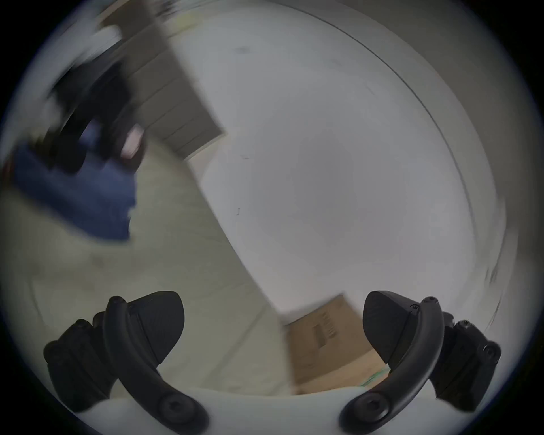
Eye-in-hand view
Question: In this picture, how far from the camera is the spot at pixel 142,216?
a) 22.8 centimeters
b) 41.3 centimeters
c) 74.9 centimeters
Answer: b) 41.3 centimeters

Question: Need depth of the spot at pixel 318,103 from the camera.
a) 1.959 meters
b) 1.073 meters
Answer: b) 1.073 meters

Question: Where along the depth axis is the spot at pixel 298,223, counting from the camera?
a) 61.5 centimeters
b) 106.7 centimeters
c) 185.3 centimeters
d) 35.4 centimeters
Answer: b) 106.7 centimeters

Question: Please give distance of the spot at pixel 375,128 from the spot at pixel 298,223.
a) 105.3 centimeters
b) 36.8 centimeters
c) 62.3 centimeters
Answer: a) 105.3 centimeters

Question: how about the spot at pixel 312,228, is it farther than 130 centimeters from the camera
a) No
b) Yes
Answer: a) No

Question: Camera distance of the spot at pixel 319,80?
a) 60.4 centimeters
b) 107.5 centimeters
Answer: b) 107.5 centimeters

